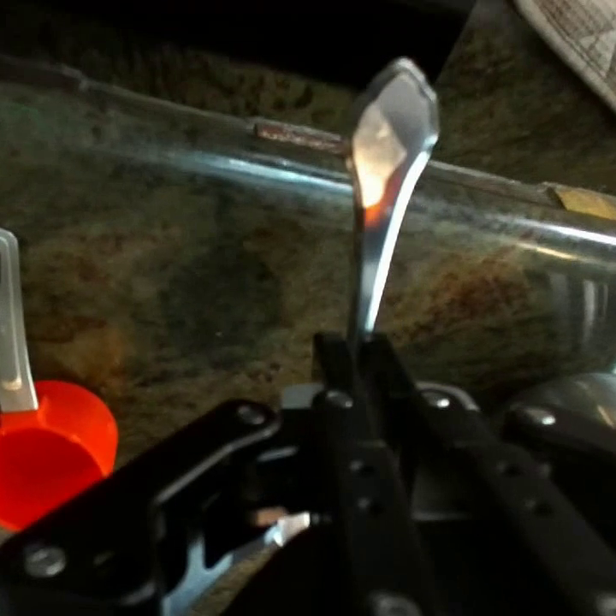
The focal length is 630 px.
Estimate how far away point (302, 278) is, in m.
0.230
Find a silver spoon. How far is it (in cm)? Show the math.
Location: (394, 135)
Edge pixels: (362, 341), (405, 59)
Apparent span = sqrt((405 - 362)**2 + (341 - 59)**2) = 285 px
Actual span ~ 6.8 cm
Distance from the camera = focal length * actual span / apparent span = 630 * 6.8 / 285 = 15.0 cm
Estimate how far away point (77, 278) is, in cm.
22.3
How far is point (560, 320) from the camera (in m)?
0.254
